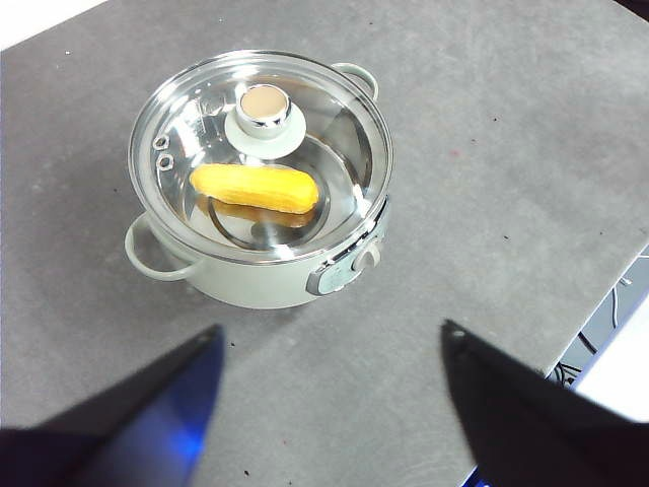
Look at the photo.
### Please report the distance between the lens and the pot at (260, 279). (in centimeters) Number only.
40.0

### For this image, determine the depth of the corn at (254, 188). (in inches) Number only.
17.7

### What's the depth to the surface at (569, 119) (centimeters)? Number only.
65.4

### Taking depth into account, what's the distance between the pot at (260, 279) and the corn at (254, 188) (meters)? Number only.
0.100

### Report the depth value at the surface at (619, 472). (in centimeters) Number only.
6.3

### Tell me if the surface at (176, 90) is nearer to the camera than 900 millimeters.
Yes.

